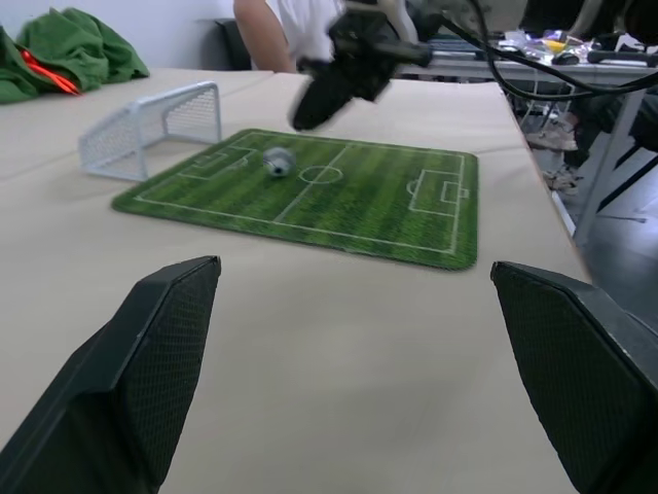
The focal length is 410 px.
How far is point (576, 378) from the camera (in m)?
0.07
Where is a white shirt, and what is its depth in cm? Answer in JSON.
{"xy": [304, 20], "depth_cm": 100.1}
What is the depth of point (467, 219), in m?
0.25
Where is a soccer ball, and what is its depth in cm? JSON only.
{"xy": [278, 159], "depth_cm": 31.1}
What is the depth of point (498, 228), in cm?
24.1
